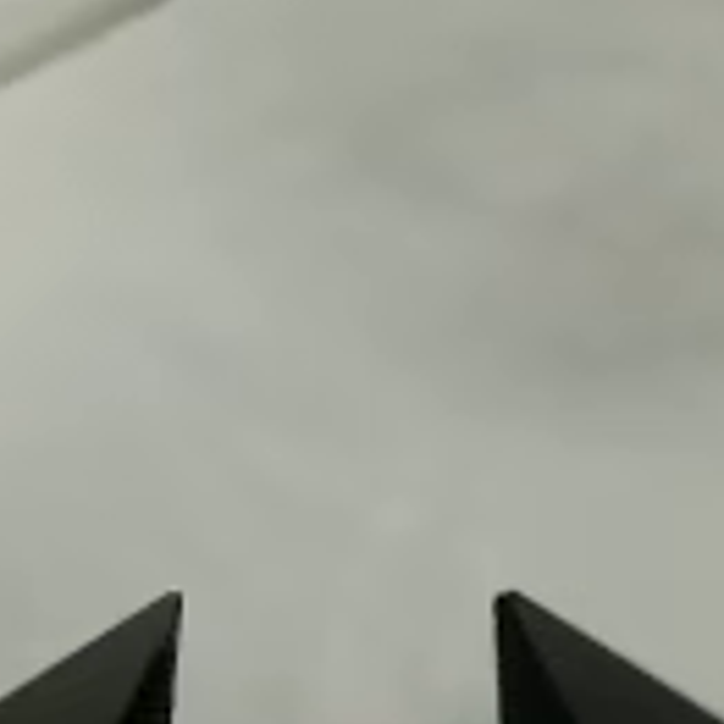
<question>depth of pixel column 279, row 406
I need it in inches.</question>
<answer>Roughly 12.0 in from the viewpoint.</answer>
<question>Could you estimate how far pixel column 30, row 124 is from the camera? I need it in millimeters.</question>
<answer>342 mm or so.</answer>
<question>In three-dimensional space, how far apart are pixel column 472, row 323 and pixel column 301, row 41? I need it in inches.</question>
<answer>About 2.9 in apart.</answer>
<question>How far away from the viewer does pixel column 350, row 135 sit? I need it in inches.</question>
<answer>I'd say 11.0 in.</answer>
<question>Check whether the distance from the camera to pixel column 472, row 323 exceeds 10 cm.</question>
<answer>Yes.</answer>
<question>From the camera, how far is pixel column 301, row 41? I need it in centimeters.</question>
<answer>It's 28.2 cm away.</answer>
